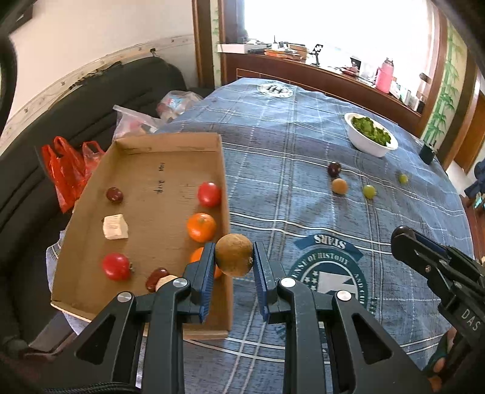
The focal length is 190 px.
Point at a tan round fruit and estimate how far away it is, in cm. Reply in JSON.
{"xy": [233, 248], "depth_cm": 11.0}
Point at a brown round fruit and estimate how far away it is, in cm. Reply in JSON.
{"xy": [113, 193], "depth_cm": 23.5}
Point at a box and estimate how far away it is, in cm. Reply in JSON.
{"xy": [159, 171], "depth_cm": 29.1}
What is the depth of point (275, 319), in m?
0.07
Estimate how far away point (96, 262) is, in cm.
18.2
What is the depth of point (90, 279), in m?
0.17
